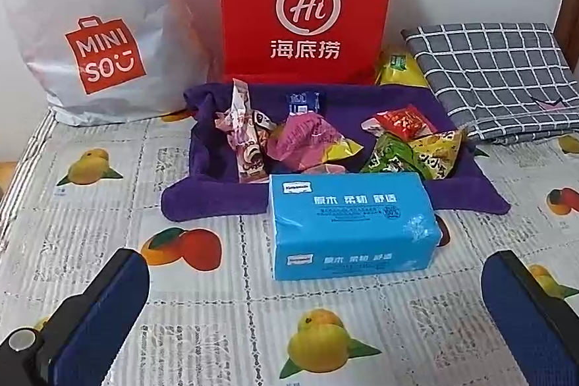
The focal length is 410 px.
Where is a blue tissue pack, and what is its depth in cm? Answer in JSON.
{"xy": [334, 226], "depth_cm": 34.4}
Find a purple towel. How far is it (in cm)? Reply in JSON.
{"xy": [214, 190], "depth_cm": 40.1}
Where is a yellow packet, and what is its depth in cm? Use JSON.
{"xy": [396, 68], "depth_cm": 61.9}
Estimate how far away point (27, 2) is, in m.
0.378
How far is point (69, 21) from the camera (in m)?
0.413
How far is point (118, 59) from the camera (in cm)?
46.3
